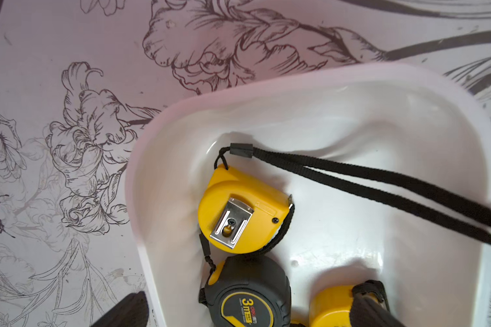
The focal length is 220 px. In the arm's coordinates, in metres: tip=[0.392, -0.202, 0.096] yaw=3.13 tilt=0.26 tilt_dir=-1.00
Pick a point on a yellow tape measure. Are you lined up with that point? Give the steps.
Yellow tape measure: at (242, 212)
Where the gripper would land: (265, 241)
Error right in the image ≈ -0.015 m
Error up in the image ≈ 0.020 m
Image right, in the arm's axes = (cos(yaw), sin(yaw)) = (cos(3.13), sin(3.13)) = (-1.000, 0.012)
Image up, in the arm's axes = (-sin(yaw), cos(yaw)) = (-0.012, -1.000)
Move = error right · image right + error up · image up = -0.015 · (-1.000, 0.012) + 0.020 · (-0.012, -1.000) = (0.015, -0.020) m
Target = tip + move = (0.392, -0.202) + (0.015, -0.020) = (0.407, -0.222) m
Distance to move = √(0.015² + (-0.020)²) = 0.025 m
Lined up (within 0.02 m)? 0.025 ≥ 0.02, so no
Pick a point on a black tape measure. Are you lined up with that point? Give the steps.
Black tape measure: at (248, 306)
Where the gripper would land: (265, 241)
Error right in the image ≈ -0.010 m
Error up in the image ≈ -0.044 m
Image right, in the arm's axes = (cos(yaw), sin(yaw)) = (cos(3.13), sin(3.13)) = (-1.000, 0.012)
Image up, in the arm's axes = (-sin(yaw), cos(yaw)) = (-0.012, -1.000)
Move = error right · image right + error up · image up = -0.010 · (-1.000, 0.012) + (-0.044) · (-0.012, -1.000) = (0.011, 0.044) m
Target = tip + move = (0.392, -0.202) + (0.011, 0.044) = (0.403, -0.158) m
Distance to move = √(0.011² + 0.044²) = 0.045 m
Lined up (within 0.02 m)? 0.045 ≥ 0.02, so no
